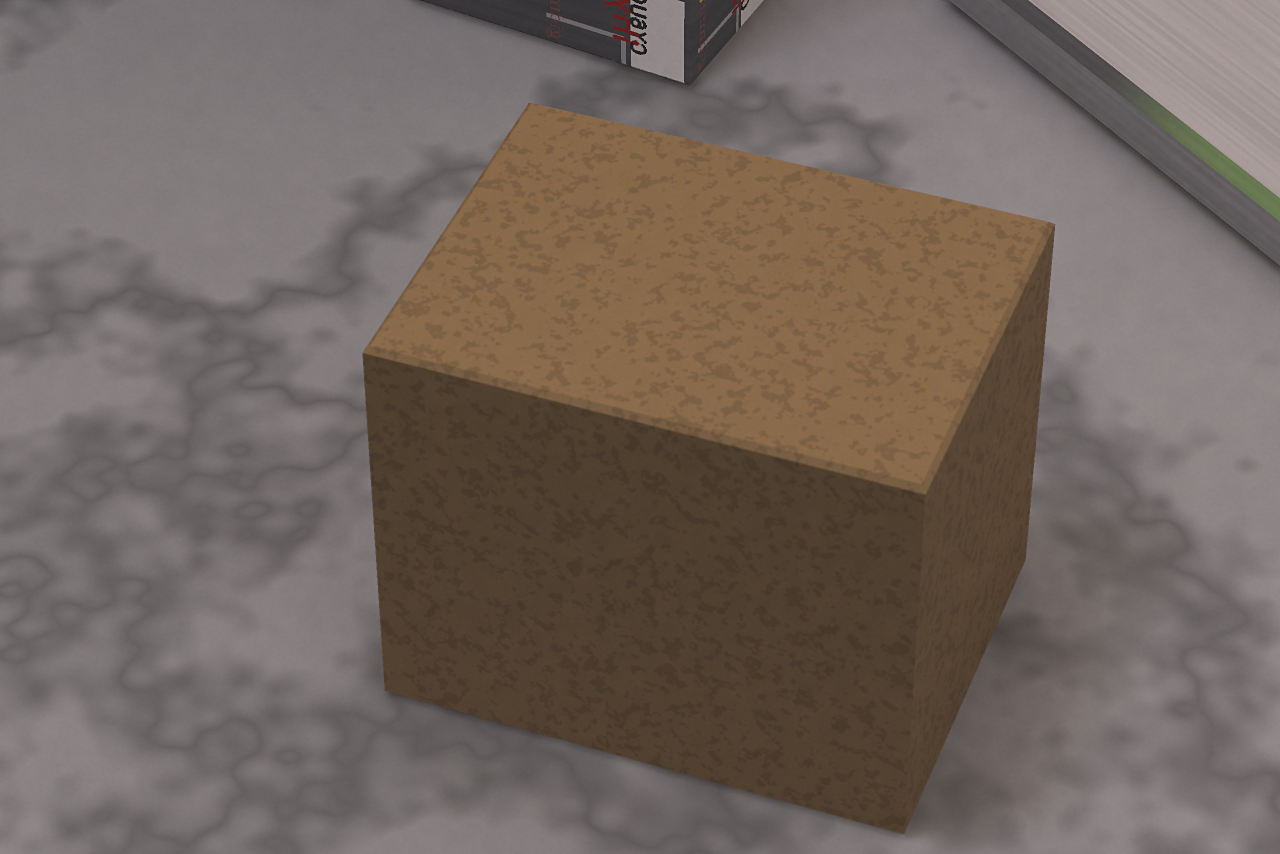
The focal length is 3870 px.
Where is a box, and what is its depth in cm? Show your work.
Position in the image: (707, 459)
Opposite edges: (624, 756), (763, 156)
Apparent size = √((763 − 624)² + (756 − 156)²) = 616 px
True size ≈ 8.4 cm
Depth = focal length × true size ÷ apparent size = 3870 × 8.4 ÷ 616 = 52.8 cm
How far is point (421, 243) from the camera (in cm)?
61.6
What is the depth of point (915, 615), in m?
0.493
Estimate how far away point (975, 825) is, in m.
0.523
